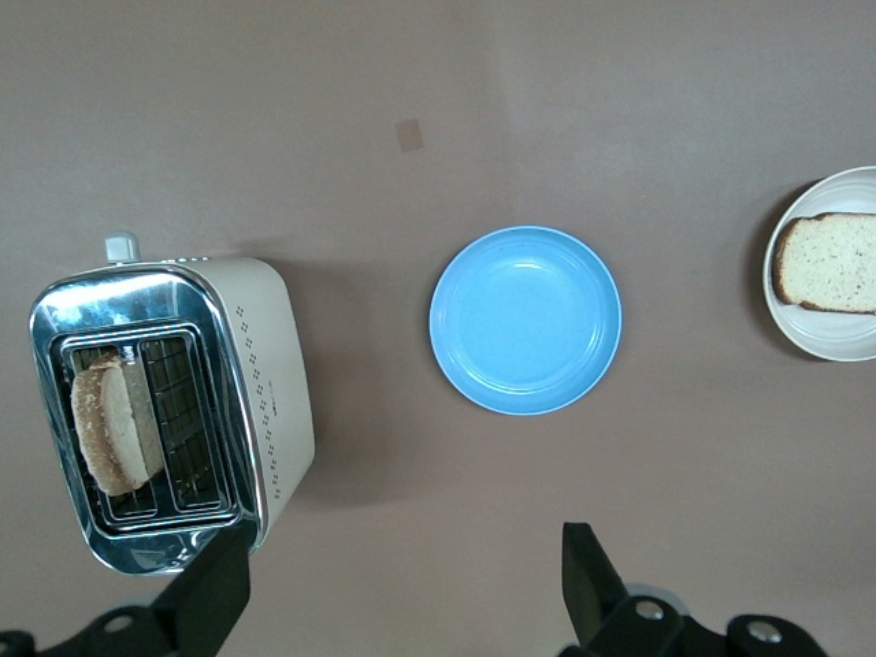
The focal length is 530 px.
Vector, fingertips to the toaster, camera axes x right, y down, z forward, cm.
(-16.4, -7.1, 22.7)
